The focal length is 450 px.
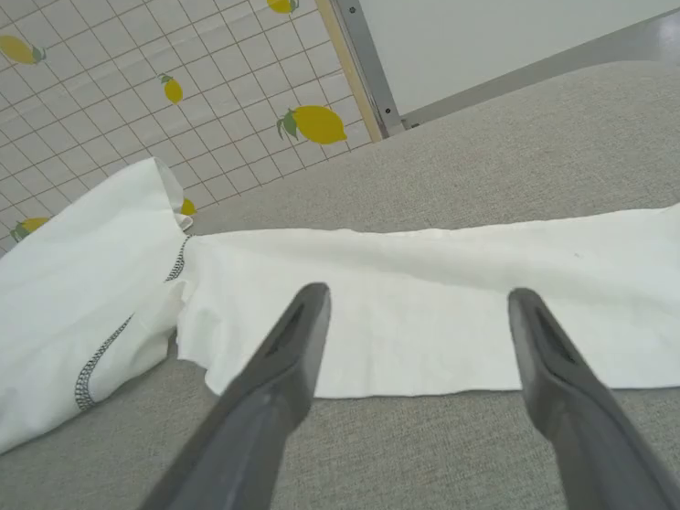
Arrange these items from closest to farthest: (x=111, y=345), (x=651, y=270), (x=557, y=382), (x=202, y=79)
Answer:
(x=557, y=382) < (x=651, y=270) < (x=111, y=345) < (x=202, y=79)

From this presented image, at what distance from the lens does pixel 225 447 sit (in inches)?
2.79

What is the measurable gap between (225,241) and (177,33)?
588 millimetres

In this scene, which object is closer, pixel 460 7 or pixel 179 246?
pixel 179 246

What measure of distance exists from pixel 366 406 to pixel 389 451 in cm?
2.4

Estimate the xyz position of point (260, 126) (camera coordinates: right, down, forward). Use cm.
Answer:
(-14.5, -23.9, 86.8)

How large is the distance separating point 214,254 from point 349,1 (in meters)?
0.760

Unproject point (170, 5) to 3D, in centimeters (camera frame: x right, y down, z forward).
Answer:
(-26.2, -39.0, 73.9)

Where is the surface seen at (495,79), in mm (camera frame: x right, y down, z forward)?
(364, -409, 1011)

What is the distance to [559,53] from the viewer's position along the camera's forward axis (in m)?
0.982

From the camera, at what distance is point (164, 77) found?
2.648ft

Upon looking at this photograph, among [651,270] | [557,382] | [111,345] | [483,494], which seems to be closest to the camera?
[557,382]

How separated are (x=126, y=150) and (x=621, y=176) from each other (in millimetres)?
855

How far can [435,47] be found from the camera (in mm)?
962

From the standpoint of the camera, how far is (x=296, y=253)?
299 millimetres

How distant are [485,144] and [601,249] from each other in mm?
143

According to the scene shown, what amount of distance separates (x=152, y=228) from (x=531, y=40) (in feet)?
3.090

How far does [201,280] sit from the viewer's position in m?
0.304

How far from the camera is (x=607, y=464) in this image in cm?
6.4

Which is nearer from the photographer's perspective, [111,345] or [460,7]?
[111,345]

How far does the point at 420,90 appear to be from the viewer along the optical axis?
1.021 meters

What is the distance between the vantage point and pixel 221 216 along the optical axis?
0.403 m

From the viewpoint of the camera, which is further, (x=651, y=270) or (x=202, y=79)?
(x=202, y=79)
